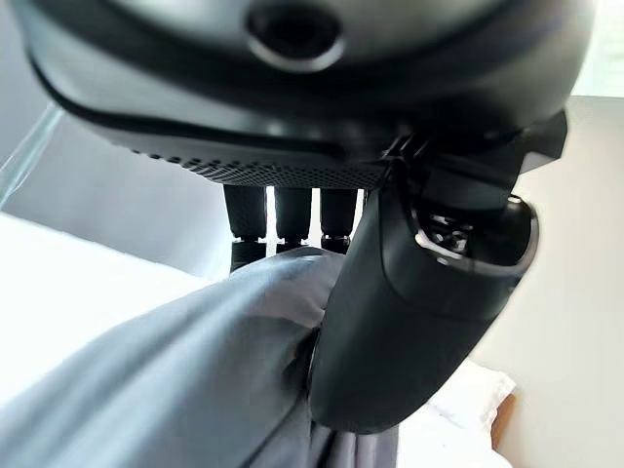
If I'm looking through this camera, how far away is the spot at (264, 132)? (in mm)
Depth: 65 mm.
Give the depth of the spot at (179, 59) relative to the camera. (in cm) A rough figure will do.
I'd say 5 cm.
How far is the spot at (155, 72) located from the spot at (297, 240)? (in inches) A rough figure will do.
Around 4 in, point to point.
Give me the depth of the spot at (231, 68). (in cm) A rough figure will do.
The spot at (231, 68) sits about 5 cm away.
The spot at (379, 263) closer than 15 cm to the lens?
Yes
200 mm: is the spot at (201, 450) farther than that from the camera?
No
